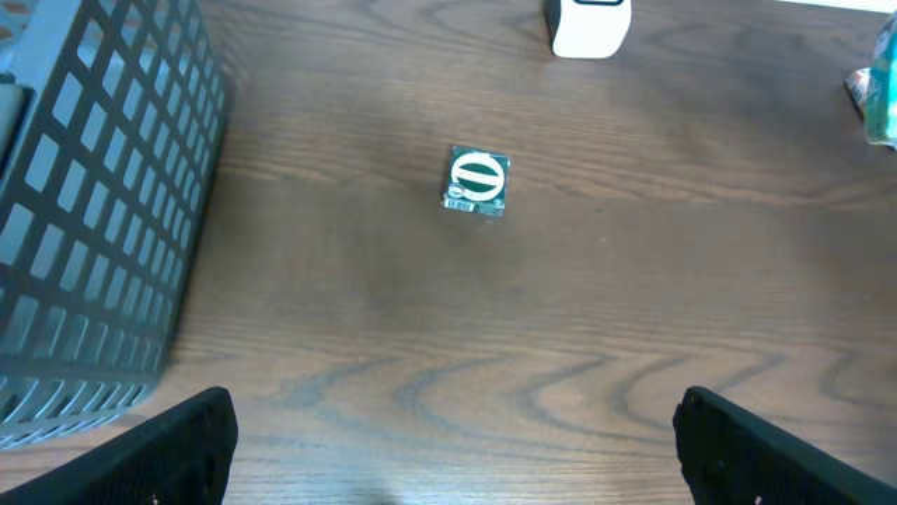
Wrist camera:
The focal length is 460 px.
How wide is the teal packet at (474, 194), for grasping purposes? Roughly 0.061m.
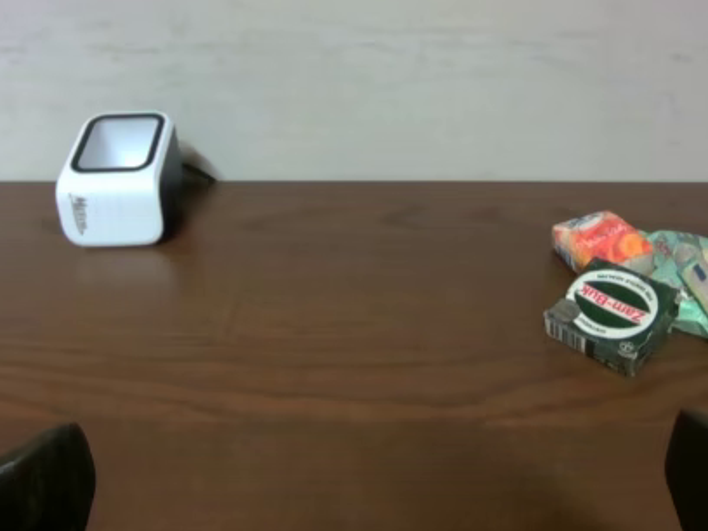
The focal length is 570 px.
How wide is the green Zam-Buk box, for grasping purposes? Roughly 0.065m.
